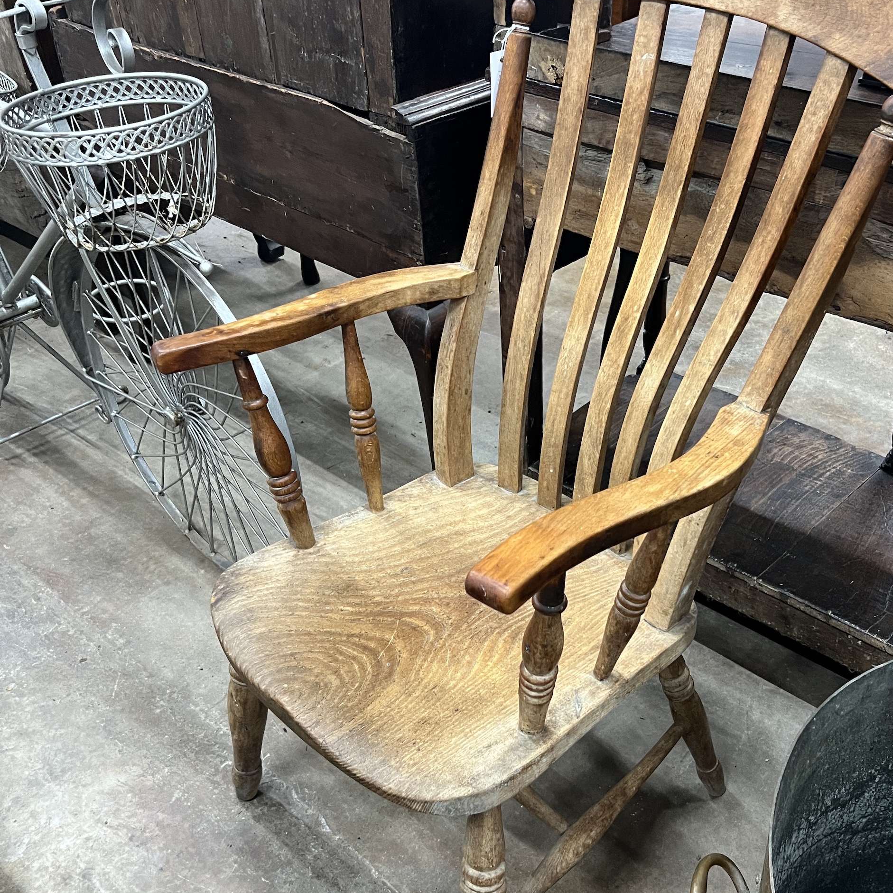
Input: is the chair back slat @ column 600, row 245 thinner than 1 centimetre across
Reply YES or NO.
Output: NO
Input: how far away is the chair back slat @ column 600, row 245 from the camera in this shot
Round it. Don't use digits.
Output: One hundred thirty-one centimetres
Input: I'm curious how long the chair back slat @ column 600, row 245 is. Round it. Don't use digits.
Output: Forty-nine centimetres
